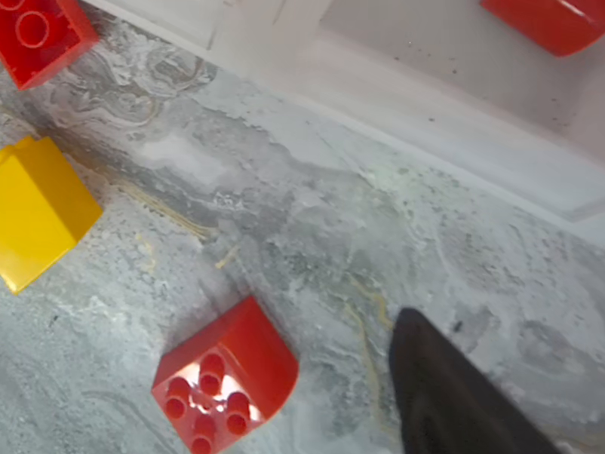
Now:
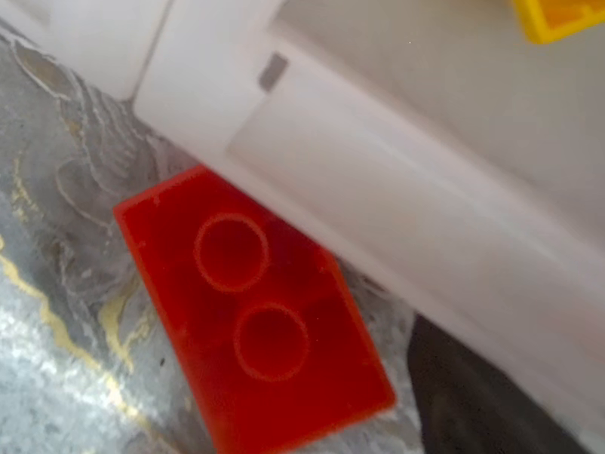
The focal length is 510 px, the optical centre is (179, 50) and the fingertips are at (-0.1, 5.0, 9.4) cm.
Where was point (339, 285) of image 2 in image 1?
out of view
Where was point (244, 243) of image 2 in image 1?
out of view
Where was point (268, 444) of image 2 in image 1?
[35, 72]
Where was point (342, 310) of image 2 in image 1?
[59, 9]
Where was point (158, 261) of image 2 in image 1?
out of view
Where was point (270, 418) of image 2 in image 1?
[35, 63]
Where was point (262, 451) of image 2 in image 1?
[33, 76]
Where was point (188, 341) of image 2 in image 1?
out of view
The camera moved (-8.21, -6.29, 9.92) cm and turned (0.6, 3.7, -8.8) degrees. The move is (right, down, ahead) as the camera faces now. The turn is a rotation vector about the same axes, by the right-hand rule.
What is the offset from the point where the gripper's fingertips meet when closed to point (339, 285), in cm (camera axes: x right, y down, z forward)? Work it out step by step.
Match in image 1: out of view, so can't triangulate
Depth ≈ 8.8 cm
Right of the camera ≈ 2.7 cm
Down from the camera ≈ 3.8 cm
Offset = (right, down, depth) − fingertips = (2.7, 3.8, 8.8) − (-0.1, 5.0, 9.4) = (2.8, -1.2, -0.6) cm
Between the fingers? maybe
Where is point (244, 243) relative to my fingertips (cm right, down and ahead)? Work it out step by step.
Match in image 1: out of view, so can't triangulate
Depth ≈ 9.2 cm
Right of the camera ≈ 1.2 cm
Down from the camera ≈ 3.2 cm
Offset = (right, down, depth) − fingertips = (1.2, 3.2, 9.2) − (-0.1, 5.0, 9.4) = (1.3, -1.8, -0.2) cm
Between the fingers? maybe
